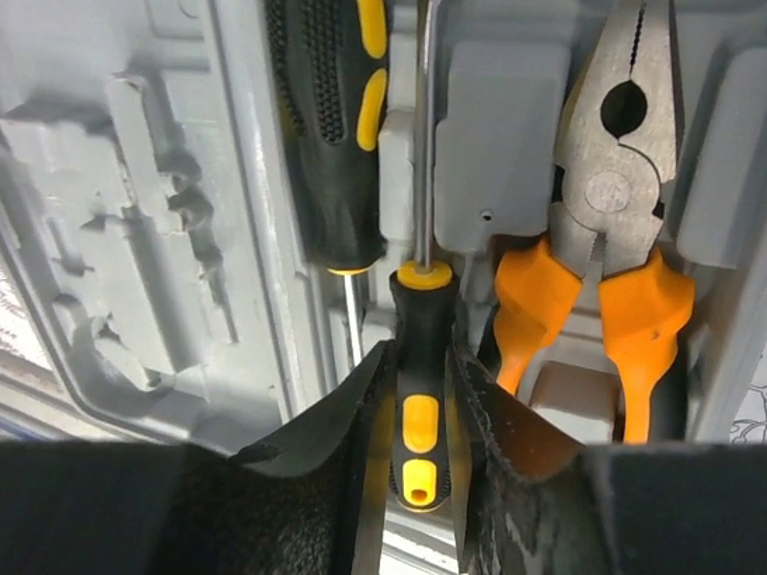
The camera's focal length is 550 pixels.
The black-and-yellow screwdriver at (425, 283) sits 22 mm from the gripper's fingertips.
